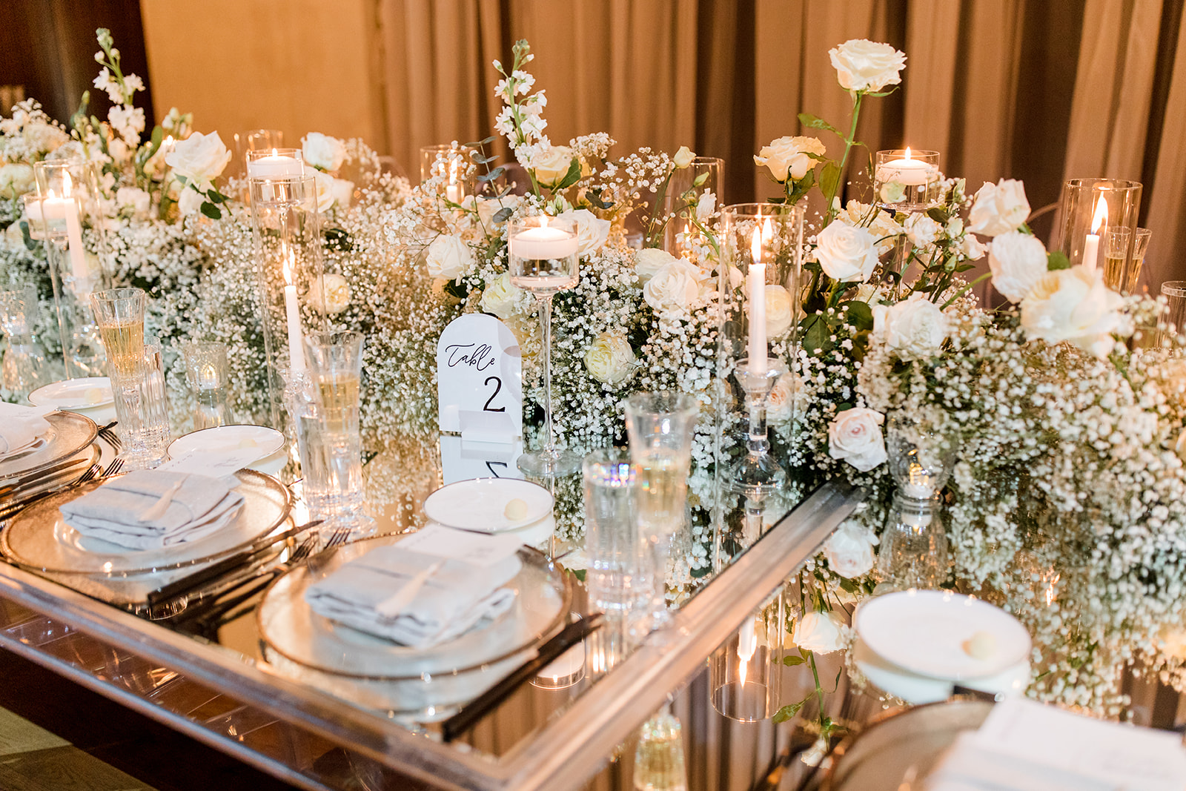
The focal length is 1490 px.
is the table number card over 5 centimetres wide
yes
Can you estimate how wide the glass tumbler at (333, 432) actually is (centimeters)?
The glass tumbler at (333, 432) is roughly 6 centimetres across.
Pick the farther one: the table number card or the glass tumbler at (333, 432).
Of the table number card and the glass tumbler at (333, 432), the one with the larger depth is the table number card.
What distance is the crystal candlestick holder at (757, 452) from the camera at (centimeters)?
The crystal candlestick holder at (757, 452) has a depth from the camera of 153 centimetres.
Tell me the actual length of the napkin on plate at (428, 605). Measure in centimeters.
At full length, the napkin on plate at (428, 605) measures close to 16 centimetres.
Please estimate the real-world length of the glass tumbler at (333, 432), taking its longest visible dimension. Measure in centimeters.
The estimate for the length of the glass tumbler at (333, 432) is 19 centimetres.
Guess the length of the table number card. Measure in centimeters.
The estimate for the length of the table number card is 14 centimetres.
